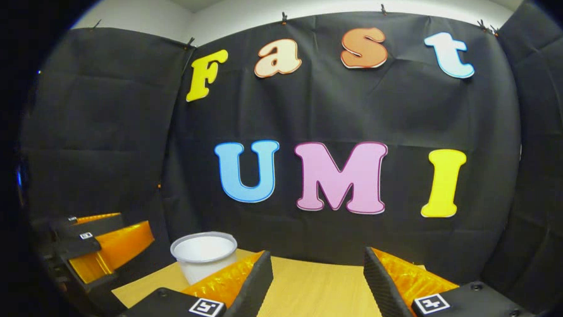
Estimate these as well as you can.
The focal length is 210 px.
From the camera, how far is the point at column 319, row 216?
That's 0.656 meters.
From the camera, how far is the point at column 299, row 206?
That's 0.683 meters.
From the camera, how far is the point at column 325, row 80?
That's 0.603 meters.
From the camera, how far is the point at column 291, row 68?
That's 0.649 meters.
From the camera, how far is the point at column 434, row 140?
That's 0.478 meters.
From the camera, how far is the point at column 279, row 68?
That's 0.667 meters.
